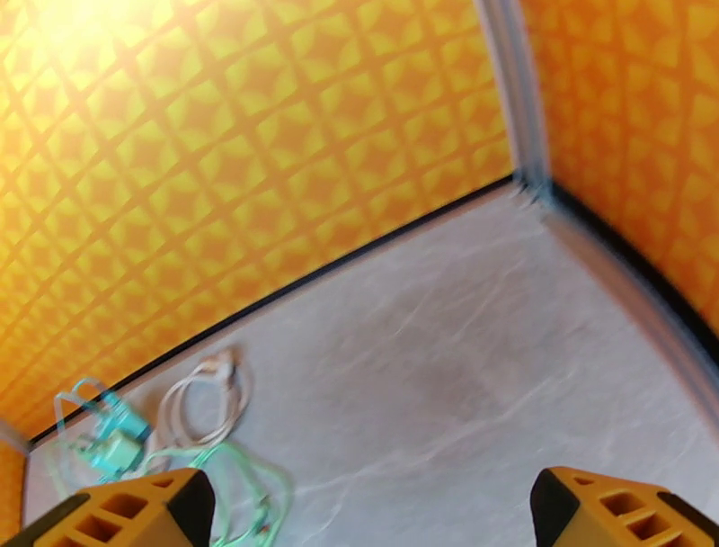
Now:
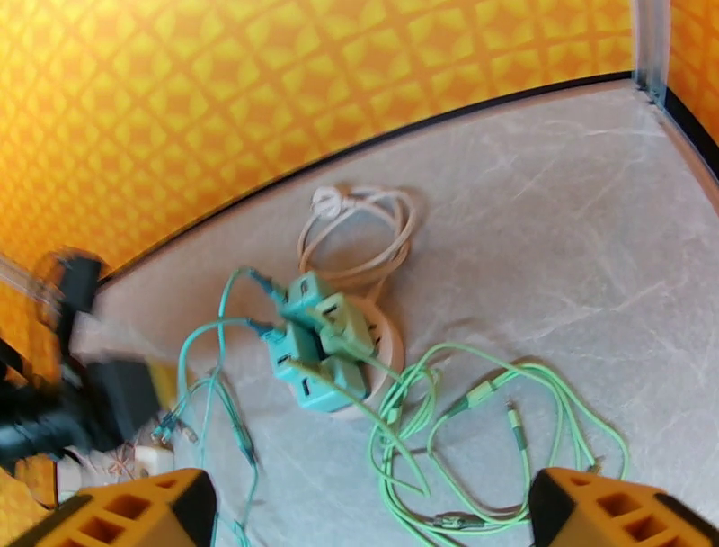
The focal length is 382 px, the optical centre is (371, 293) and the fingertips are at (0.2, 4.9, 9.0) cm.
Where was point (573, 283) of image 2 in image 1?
[454, 406]
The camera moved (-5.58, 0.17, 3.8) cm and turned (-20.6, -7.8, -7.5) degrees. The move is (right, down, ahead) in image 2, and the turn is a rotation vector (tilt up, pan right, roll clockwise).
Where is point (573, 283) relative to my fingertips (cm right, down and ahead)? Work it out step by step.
Same point in image 1: (454, 406)
Lens distortion: too large to triangulate
Depth by eye ≈ 27.5 cm
Right of the camera ≈ 16.4 cm
Down from the camera ≈ -0.8 cm
From the fingertips = (right, down, depth) - fingertips = (16.4, -0.8, 27.5) - (0.2, 4.9, 9.0) = (16.2, -5.7, 18.5) cm
Between the fingers? no
